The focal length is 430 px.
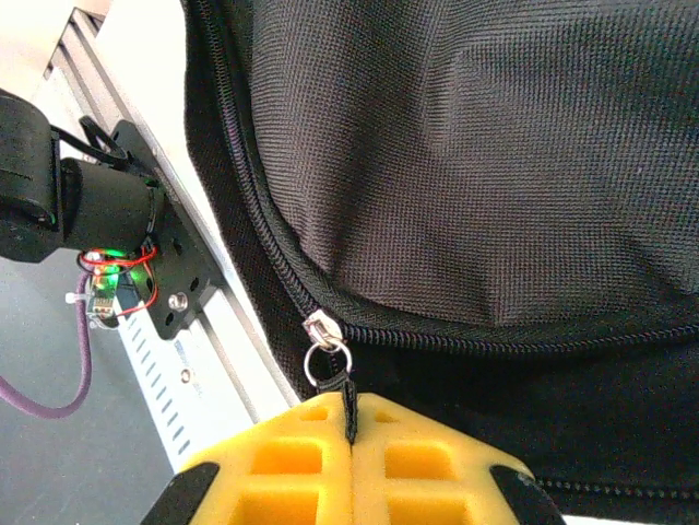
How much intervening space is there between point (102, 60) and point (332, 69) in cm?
41.7

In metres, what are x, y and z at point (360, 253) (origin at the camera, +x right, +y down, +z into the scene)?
(0.004, -0.002, 0.127)

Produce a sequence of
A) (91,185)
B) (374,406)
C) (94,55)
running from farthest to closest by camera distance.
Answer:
(94,55) → (91,185) → (374,406)

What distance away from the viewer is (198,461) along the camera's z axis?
64 millimetres

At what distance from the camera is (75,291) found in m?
0.401

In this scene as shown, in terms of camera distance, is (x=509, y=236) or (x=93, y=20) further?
(x=93, y=20)

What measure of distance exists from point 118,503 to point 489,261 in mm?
346

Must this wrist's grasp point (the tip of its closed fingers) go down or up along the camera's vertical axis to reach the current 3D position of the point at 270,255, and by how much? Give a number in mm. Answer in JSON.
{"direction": "up", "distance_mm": 36}

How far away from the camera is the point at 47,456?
39.1 cm

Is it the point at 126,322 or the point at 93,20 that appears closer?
the point at 126,322

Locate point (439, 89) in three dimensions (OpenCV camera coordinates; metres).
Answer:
(0.027, -0.050, 0.123)

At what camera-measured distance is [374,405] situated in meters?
0.084

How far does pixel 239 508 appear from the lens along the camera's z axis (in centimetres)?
5.7

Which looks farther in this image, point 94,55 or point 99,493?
point 94,55

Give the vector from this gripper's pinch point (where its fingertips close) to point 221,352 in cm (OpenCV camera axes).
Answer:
(-8.3, 2.6, 18.6)

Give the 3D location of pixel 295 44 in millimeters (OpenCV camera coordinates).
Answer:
(-14, -59, 116)

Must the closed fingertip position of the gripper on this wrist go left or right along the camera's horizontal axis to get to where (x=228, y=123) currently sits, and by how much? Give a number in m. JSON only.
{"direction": "left", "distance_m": 0.036}

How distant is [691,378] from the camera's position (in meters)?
0.109

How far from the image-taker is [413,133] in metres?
0.127

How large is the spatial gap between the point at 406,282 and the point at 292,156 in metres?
0.048

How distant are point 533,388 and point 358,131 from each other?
8.9cm

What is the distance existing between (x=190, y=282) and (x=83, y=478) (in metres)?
0.210

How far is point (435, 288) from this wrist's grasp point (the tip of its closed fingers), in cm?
4.5

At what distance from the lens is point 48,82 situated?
49.4 cm

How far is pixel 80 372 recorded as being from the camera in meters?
0.377

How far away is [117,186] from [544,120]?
0.279 metres

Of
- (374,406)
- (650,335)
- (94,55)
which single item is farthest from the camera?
(94,55)
